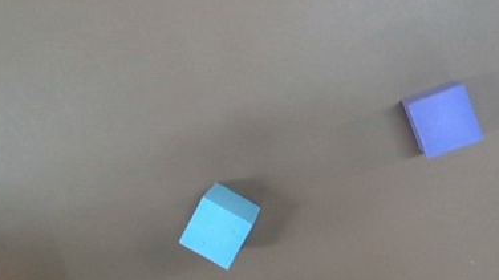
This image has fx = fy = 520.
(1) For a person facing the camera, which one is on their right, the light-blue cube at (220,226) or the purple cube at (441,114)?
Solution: the light-blue cube
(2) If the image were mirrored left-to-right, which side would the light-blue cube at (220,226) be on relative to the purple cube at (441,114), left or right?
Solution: right
